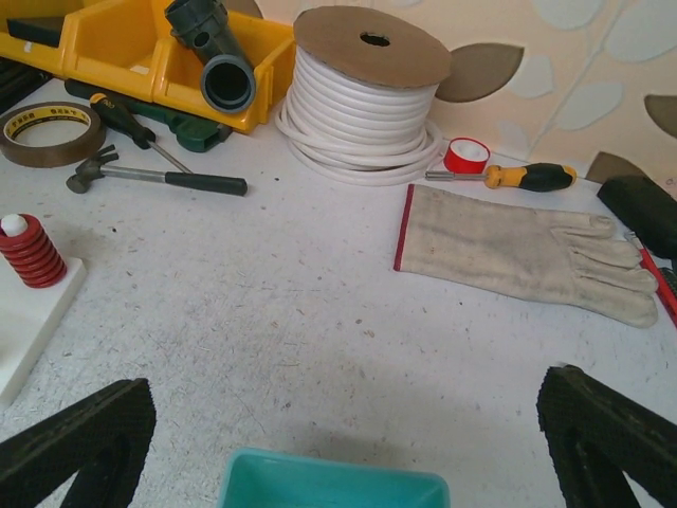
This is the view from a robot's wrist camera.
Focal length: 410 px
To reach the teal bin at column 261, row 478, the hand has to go left.
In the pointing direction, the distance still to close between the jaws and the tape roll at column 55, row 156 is 33.3 centimeters.
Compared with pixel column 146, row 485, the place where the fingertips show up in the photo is higher.
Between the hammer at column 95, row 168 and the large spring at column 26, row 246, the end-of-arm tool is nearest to the large spring.
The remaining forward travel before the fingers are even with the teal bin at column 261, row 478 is 6.8 centimeters.
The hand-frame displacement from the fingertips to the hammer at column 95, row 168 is 24.5 centimeters left, 3.6 centimeters down and 32.3 centimeters forward.
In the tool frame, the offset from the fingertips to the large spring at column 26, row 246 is 21.4 centimeters left, 4.9 centimeters down and 17.5 centimeters forward.
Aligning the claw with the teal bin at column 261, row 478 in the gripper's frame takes 4.1 centimeters left and 13.2 centimeters down.
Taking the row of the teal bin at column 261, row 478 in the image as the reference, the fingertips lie above it.
